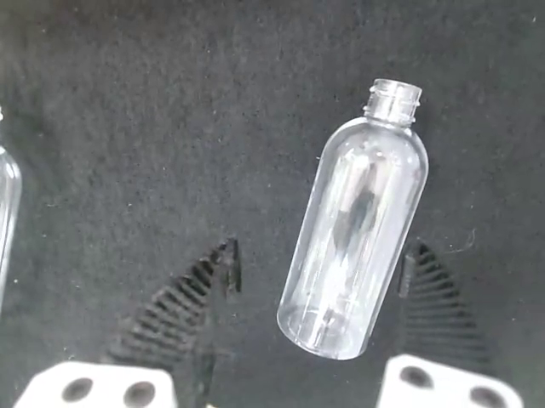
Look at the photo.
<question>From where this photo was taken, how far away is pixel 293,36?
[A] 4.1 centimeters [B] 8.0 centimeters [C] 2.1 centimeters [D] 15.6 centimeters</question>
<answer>[D] 15.6 centimeters</answer>
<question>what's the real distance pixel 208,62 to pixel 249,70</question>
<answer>1.7 centimeters.</answer>
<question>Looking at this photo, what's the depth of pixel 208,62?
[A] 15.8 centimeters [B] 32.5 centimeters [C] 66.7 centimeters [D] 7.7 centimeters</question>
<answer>[A] 15.8 centimeters</answer>
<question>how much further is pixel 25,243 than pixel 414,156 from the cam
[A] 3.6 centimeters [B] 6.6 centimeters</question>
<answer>[A] 3.6 centimeters</answer>
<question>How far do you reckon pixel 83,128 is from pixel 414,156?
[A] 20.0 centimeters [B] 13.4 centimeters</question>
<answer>[B] 13.4 centimeters</answer>
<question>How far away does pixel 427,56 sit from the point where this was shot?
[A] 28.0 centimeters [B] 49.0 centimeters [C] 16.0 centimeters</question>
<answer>[C] 16.0 centimeters</answer>
